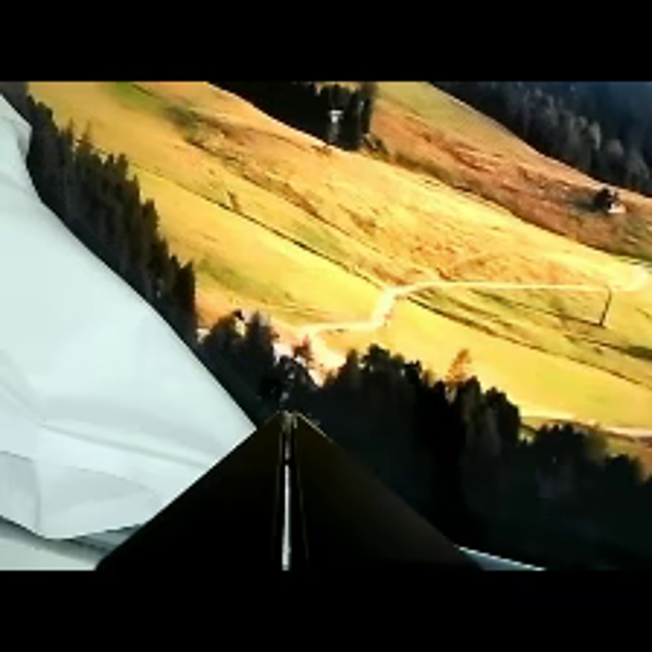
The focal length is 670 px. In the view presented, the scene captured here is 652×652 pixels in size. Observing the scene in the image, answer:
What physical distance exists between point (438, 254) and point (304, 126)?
111 millimetres

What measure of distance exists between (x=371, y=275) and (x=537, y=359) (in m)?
0.11

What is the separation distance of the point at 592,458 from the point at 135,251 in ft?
0.98

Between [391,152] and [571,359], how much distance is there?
16.1cm

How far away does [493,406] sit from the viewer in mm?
389

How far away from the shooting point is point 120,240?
1.381 feet

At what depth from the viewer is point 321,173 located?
15.74 inches

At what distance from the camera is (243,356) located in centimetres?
41.1

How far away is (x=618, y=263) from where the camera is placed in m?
0.39

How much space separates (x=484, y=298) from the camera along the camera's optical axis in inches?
15.49

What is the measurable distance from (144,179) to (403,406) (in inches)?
8.32

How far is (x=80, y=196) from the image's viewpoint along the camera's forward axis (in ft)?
1.39

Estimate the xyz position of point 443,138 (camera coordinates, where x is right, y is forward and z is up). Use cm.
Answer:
(9.6, 39.9, 13.3)

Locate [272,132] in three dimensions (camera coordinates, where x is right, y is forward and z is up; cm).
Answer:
(-0.7, 40.1, 13.7)

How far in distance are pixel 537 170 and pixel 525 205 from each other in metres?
0.02

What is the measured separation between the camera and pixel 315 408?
403 millimetres

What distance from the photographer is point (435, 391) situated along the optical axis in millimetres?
393

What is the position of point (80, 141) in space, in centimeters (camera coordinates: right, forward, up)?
(-12.8, 42.0, 13.8)
